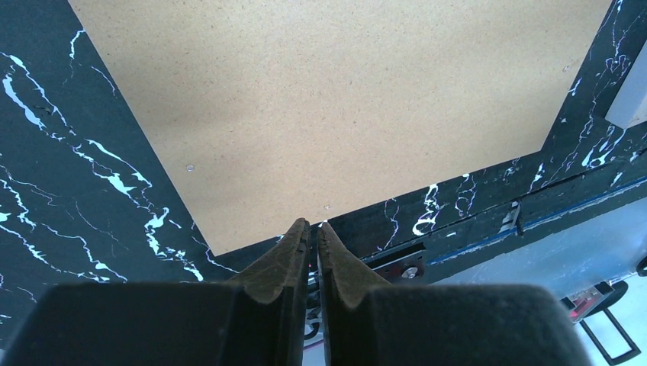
distance camera point (x=159, y=43)
Report lengths in millimeters. No need to be exact.
Estimated at 150 mm.

Estimate the camera's range to point (x=74, y=101). Report lengths in millimeters. No need to be exact.
Maybe 156 mm.

What is the distance between the camera and point (x=17, y=46) (millimeters)? No need to be exact.
The depth is 136 mm.

